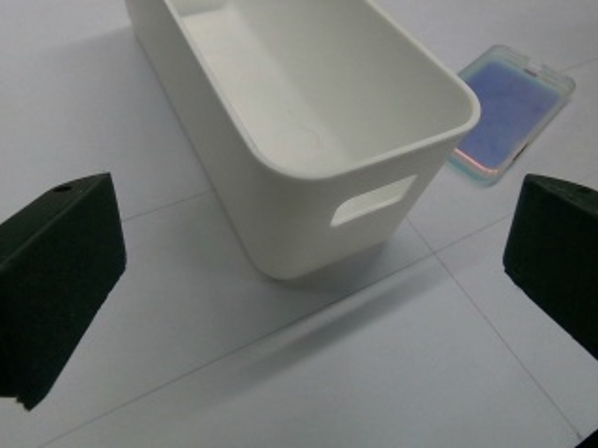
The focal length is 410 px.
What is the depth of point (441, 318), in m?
0.212
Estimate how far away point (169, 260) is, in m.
0.217
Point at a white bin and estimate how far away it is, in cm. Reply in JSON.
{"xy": [327, 114], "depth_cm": 26.7}
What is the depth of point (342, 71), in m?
0.237
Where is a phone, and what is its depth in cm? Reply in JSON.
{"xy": [522, 90], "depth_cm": 32.5}
